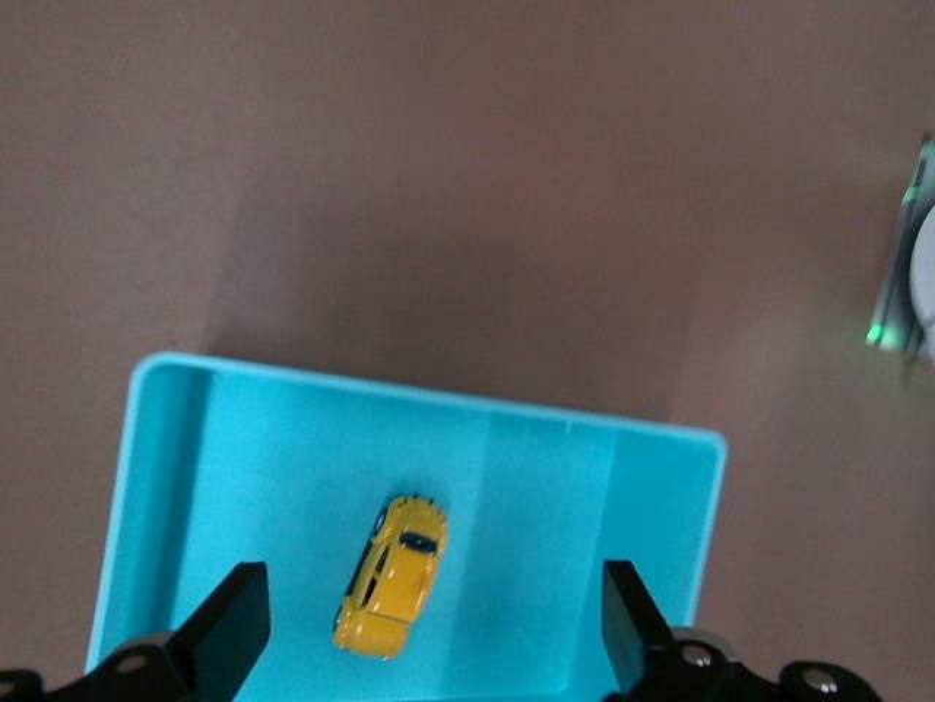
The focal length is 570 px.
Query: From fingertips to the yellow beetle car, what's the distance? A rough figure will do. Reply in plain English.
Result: approx 19 cm
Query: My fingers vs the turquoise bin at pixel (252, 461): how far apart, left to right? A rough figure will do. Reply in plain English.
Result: It comes to 12 cm left.
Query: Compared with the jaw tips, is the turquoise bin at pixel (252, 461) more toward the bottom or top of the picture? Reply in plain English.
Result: The turquoise bin at pixel (252, 461) is closer to the top edge than the jaw tips.
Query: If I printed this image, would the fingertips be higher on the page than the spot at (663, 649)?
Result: Yes.
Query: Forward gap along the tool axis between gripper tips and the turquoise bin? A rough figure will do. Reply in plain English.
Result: Approx. 18 cm.
